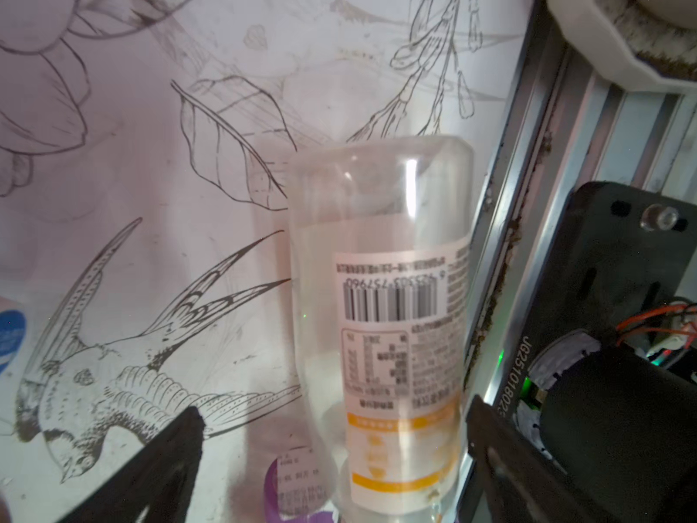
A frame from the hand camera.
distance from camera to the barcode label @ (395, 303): 3 inches.
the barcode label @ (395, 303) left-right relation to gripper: Right.
